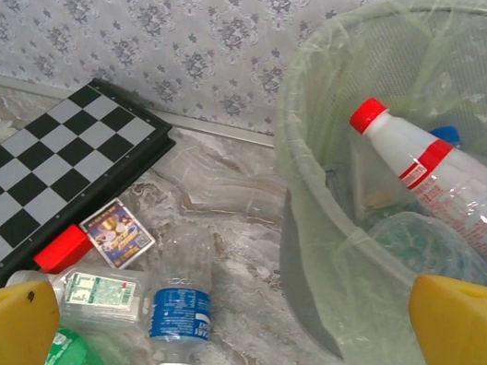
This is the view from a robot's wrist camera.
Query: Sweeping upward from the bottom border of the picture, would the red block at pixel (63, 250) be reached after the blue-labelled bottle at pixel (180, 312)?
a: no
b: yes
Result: b
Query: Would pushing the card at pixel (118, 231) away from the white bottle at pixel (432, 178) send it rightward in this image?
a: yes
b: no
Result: b
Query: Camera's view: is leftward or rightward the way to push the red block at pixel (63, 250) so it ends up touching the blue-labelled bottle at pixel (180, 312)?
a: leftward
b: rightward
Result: b
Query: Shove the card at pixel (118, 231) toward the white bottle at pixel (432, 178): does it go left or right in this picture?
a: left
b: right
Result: b
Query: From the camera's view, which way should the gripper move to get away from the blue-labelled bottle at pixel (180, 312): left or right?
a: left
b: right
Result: b
